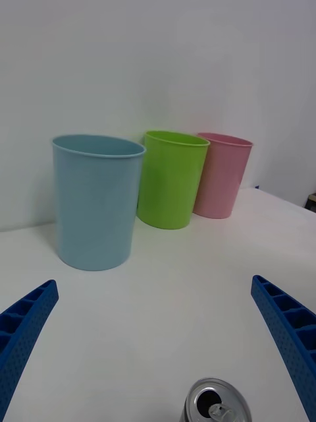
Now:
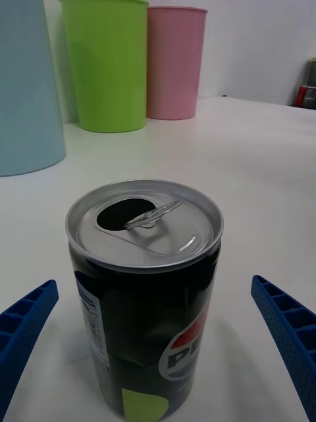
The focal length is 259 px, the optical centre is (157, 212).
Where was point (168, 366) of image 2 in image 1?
out of view
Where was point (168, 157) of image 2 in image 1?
[209, 268]
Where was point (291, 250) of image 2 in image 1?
[293, 391]
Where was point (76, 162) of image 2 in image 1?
[140, 263]
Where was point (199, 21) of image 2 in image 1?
[246, 152]
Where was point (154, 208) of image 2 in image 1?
[220, 402]
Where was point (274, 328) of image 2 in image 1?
on the gripper
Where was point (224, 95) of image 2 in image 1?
[257, 187]
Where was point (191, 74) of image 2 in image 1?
[234, 187]
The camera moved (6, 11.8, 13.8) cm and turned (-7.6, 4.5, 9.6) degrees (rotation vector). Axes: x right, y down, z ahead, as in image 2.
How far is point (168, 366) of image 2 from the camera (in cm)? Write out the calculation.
Match in image 1: out of view, so can't triangulate
Estimated depth: about 9.7 cm
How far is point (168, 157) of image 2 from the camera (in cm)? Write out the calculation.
Match in image 1: (209, 268)
Lens distortion: small
Corrected for the turn = (209, 268) rotated by (7.6, -4.5, -9.6) degrees = (193, 225)
Parallax in y = 225 - 157 = 68 px
Pixels from centre = 225 - 212 = 13 px
Depth = (focal length * move down - pixels from centre * move ahead) / parallax = (259 * 11.8 - 13 * 13.8) / 68 = (3056.2 - 179.4) / 68 = 2876.8 / 68 = 42.3 cm
